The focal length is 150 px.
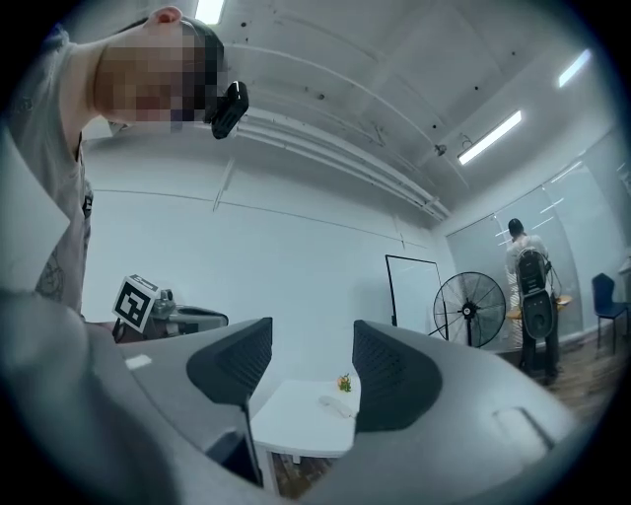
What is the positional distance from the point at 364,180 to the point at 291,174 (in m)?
1.30

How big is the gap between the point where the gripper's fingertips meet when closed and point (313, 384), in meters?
1.06

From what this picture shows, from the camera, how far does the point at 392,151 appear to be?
1764 mm

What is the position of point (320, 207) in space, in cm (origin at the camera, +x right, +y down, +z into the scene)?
(7.1, -48.9, 166.6)

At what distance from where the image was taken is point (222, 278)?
3.308 feet

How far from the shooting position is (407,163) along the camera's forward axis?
1.94 metres

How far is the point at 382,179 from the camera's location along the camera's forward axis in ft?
5.55

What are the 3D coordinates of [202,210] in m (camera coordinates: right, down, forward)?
(-0.986, -0.349, 1.107)

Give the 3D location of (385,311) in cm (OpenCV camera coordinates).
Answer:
(80.2, 68.7, 151.4)

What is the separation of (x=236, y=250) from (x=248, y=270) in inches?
8.00

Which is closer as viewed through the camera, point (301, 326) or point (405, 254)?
point (301, 326)

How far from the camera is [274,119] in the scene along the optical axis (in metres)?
1.05

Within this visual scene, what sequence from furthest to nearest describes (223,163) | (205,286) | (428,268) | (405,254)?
(405,254) → (428,268) → (223,163) → (205,286)

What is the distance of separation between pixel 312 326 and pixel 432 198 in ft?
8.31

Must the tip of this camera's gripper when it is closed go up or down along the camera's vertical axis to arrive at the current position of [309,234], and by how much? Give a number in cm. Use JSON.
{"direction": "up", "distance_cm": 21.2}

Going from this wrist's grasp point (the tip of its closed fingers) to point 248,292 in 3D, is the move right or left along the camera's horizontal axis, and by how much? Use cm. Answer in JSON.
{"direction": "left", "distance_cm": 49.3}

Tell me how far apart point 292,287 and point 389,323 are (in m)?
1.19

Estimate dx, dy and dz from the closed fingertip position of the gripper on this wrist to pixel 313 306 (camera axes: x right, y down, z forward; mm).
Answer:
(-7, 425, 1114)

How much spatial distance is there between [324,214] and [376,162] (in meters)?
0.86

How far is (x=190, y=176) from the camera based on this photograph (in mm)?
1149

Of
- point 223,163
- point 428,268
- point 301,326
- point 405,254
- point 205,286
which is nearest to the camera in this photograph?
point 205,286

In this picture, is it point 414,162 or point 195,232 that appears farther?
point 414,162

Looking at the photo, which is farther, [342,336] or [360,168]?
[360,168]

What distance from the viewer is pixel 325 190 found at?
1.81 meters

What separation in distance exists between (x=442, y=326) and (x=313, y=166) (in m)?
2.73

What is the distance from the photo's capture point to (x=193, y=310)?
23.2 cm

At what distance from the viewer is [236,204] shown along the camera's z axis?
126.2cm
